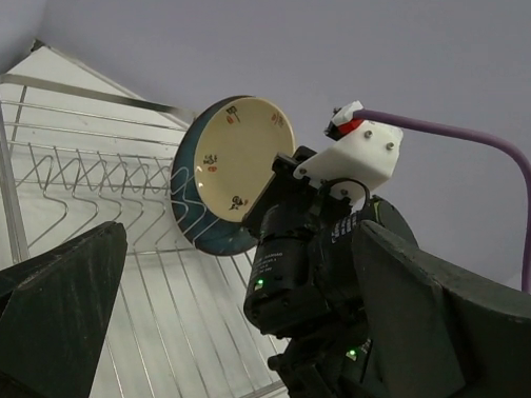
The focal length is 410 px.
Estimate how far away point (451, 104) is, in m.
0.76
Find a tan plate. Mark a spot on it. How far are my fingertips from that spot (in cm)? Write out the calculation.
Where the fingertips would meet: pixel (238, 230), depth ≈ 14.9 cm
Tan plate: pixel (241, 141), depth ≈ 52.4 cm
Forward = object depth - fingertip depth = 52.4 - 14.9 = 37.5 cm
Right of the fingertips ≈ -1.1 cm
Down from the fingertips ≈ -7.1 cm
Total distance = √(forward² + right² + down²) = √(37.5² + (-1.1)² + (-7.1)²) = 38.2 cm
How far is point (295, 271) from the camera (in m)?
0.28
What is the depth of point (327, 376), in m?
0.27
